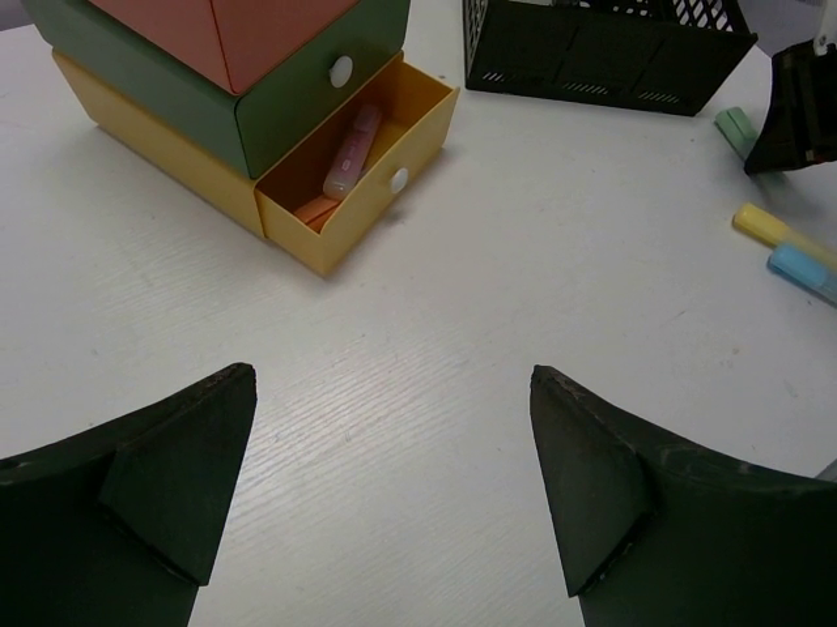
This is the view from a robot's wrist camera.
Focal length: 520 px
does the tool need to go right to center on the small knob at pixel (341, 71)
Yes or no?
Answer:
no
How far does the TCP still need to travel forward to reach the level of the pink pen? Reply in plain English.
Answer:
The pink pen: 277 mm.
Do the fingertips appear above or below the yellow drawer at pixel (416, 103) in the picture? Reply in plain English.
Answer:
The fingertips appear below the yellow drawer at pixel (416, 103) in the picture.
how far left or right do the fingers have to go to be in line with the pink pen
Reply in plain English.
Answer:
My estimate is 47 mm to the left.
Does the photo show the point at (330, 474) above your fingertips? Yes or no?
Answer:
No.
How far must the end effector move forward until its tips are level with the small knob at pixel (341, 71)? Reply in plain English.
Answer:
About 272 mm, forward only.
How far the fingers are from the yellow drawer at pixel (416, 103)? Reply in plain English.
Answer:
Approximately 373 mm.
